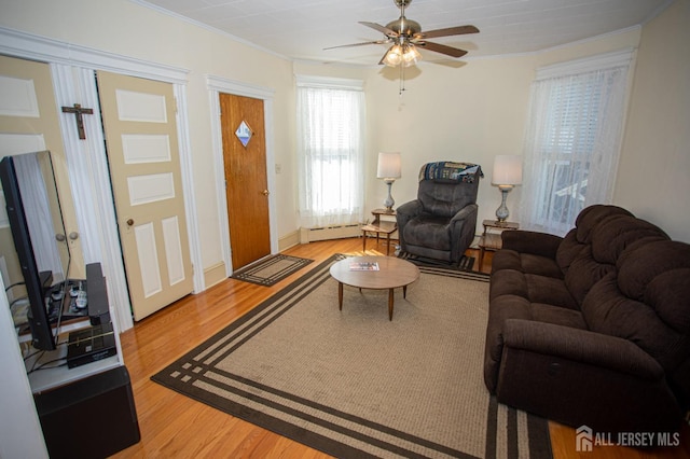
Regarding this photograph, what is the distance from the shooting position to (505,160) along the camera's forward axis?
13.0 ft

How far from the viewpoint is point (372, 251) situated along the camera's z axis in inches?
191

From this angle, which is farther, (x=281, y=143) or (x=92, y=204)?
(x=281, y=143)

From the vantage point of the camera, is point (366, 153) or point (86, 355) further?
point (366, 153)

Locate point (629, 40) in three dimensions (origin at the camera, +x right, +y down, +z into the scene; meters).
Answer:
(2.81, -1.87, 3.31)

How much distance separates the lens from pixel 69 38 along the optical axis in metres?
2.24

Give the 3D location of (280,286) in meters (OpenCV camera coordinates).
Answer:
(-0.70, 0.62, 3.65)

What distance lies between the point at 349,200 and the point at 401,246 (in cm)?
131

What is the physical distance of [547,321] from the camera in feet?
6.81

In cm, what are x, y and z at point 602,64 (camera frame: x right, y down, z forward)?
(270, -173, 351)

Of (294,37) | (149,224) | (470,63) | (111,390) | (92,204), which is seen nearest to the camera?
(111,390)

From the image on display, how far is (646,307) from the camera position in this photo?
68.2 inches

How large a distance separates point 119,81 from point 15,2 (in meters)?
0.66

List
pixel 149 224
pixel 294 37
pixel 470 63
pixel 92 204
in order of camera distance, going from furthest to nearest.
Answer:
pixel 470 63 > pixel 294 37 > pixel 149 224 > pixel 92 204

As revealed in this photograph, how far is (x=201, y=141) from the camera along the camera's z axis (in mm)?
3385

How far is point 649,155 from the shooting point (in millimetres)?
2895

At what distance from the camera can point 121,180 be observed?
265 centimetres

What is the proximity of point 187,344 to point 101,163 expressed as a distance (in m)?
1.52

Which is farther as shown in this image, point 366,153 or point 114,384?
point 366,153

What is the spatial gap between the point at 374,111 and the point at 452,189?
69.0 inches

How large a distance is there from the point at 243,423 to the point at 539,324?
5.60 ft

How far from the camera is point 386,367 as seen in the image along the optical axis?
2.30 m

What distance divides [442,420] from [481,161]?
3759 millimetres
